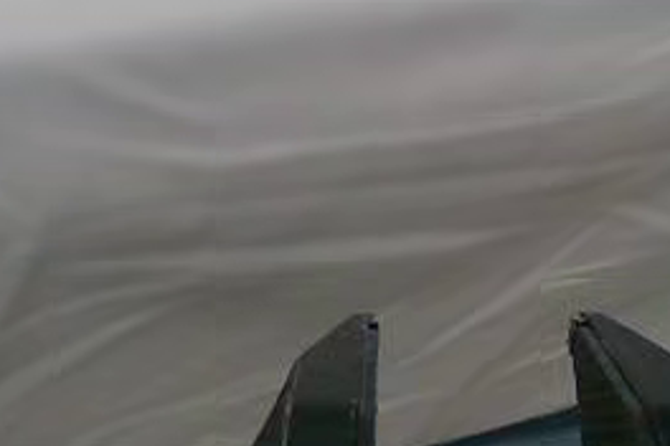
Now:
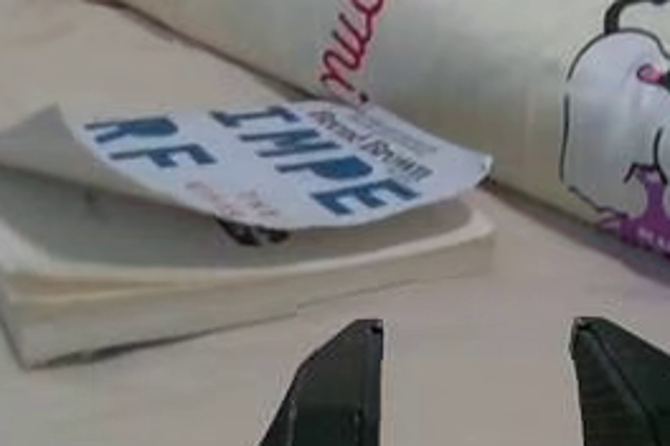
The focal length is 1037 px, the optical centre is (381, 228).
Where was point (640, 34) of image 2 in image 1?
out of view
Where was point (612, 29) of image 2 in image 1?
out of view
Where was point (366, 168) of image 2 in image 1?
out of view
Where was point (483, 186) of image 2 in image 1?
out of view
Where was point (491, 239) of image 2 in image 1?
out of view
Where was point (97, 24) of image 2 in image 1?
out of view
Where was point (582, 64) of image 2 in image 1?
out of view
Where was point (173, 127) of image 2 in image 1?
out of view
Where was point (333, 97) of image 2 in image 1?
out of view
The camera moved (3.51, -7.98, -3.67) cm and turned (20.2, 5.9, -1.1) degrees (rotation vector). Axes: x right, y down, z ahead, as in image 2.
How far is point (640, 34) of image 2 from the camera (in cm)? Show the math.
Match in image 1: out of view, so can't triangulate
Estimated depth ~ 46.3 cm
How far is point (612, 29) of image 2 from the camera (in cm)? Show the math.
Match in image 1: out of view, so can't triangulate
Estimated depth ~ 46.7 cm
